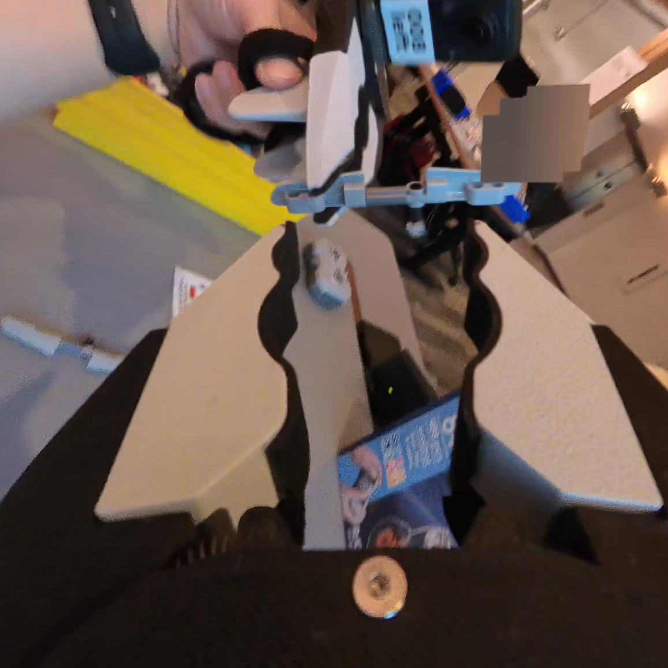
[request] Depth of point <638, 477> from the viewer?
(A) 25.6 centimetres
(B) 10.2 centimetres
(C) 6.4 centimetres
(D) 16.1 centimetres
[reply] (C)
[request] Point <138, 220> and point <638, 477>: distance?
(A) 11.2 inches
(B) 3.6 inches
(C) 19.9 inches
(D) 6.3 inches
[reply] (C)
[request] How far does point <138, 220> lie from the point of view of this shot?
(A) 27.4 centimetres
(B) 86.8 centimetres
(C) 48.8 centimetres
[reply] (C)
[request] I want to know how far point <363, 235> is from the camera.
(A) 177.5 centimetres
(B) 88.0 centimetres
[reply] (B)
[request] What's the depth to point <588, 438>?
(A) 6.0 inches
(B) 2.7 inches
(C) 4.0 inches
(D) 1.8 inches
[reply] (B)
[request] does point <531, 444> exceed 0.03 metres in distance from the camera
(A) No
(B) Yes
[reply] (B)
